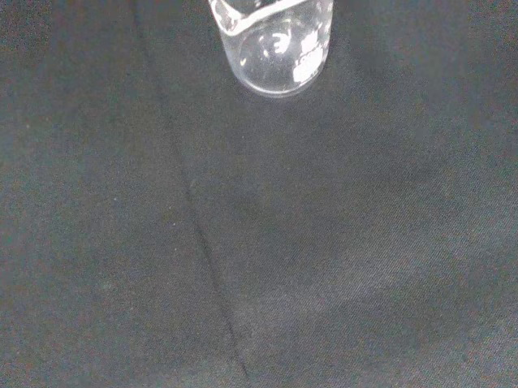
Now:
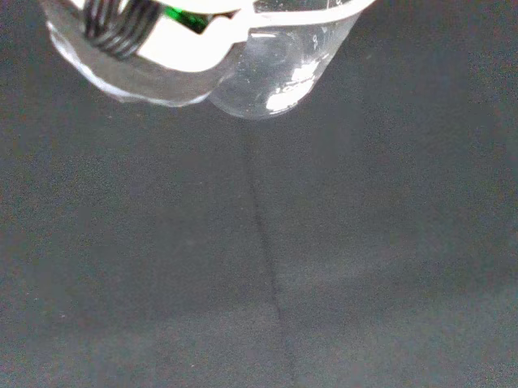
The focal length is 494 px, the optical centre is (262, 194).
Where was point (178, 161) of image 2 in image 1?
[79, 174]
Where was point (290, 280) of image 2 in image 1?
[256, 318]
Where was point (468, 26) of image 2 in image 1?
out of view
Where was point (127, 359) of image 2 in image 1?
out of view
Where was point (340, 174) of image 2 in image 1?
[320, 142]
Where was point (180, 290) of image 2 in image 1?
[95, 357]
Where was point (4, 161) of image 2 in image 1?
out of view
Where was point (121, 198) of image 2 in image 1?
[8, 241]
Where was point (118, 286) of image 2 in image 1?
[13, 363]
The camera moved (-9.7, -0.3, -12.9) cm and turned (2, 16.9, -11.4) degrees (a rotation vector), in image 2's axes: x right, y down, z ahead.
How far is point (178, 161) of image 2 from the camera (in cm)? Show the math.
Same point in image 1: (79, 174)
Lens distortion: small
Without the rotation = (79, 174) rotated by (-2, -16.9, 11.4) degrees = (-104, 131)
Parallax in x = -104 − 178 = -282 px
Pixels from centre = -104 − 262 = -366 px
Depth = (focal length × move right − pixels from centre × move ahead) ÷ parallax = (494 × (-9.7) − (-366) × (-12.9)) ÷ (-282) = (-4791.8 − 4721.4) ÷ (-282) = -9513.2 ÷ (-282) = 33.7 cm
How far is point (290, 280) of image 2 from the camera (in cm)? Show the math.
Same point in image 1: (256, 318)
Lens distortion: small
Without the rotation = (256, 318) rotated by (-2, -16.9, 11.4) degrees = (77, 325)
Parallax in x = 77 − 290 = -213 px
Pixels from centre = 77 − 262 = -185 px
Depth = (focal length × move right − pixels from centre × move ahead) ÷ parallax = (494 × (-9.7) − (-185) × (-12.9)) ÷ (-213) = (-4791.8 − 2386.5) ÷ (-213) = -7178.3 ÷ (-213) = 33.7 cm
